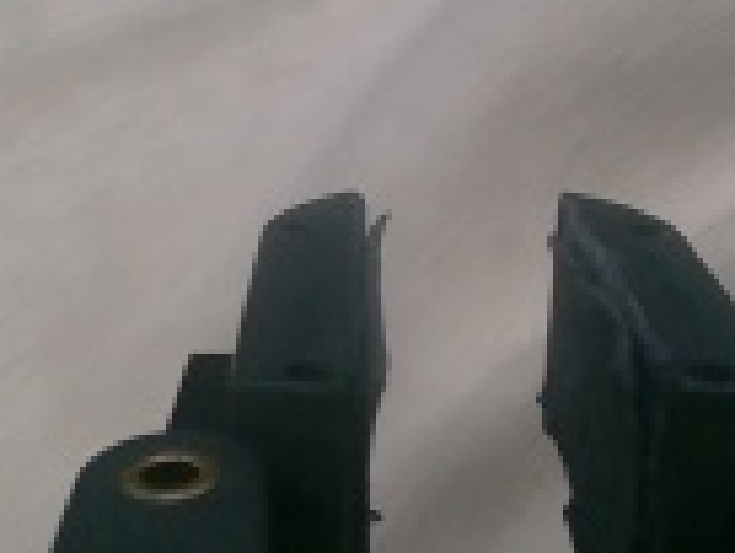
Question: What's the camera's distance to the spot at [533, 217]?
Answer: Approximately 18.1 centimeters.

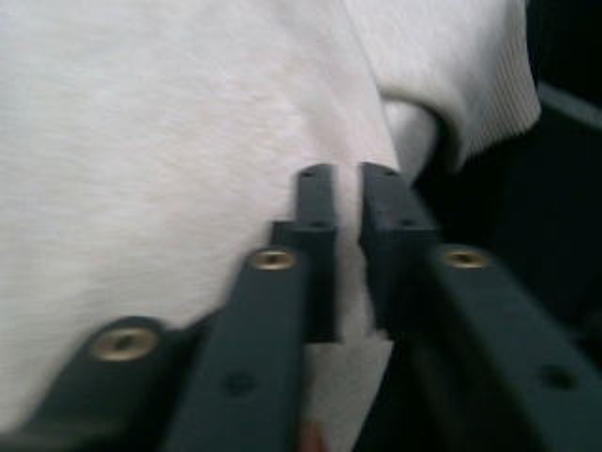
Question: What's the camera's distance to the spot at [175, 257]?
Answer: Approximately 9.8 centimeters.

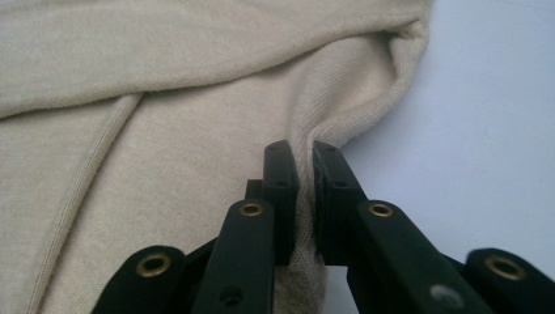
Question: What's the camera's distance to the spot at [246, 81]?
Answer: Approximately 17.1 centimeters.

